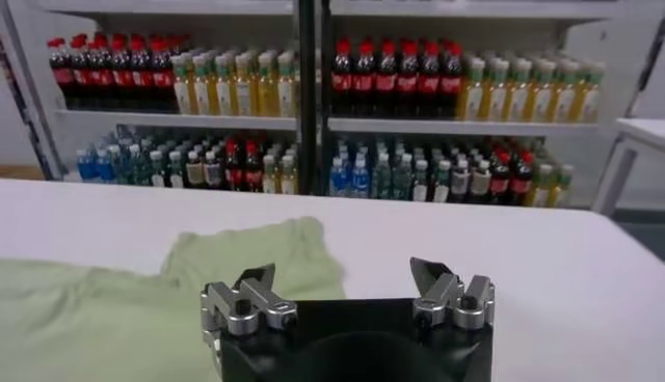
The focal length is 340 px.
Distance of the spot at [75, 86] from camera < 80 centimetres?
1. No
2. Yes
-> 1. No
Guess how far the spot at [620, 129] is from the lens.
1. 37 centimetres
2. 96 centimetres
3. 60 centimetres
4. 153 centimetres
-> 2. 96 centimetres
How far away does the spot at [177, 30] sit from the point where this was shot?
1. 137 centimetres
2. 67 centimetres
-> 1. 137 centimetres
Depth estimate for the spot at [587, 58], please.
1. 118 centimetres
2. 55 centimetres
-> 1. 118 centimetres
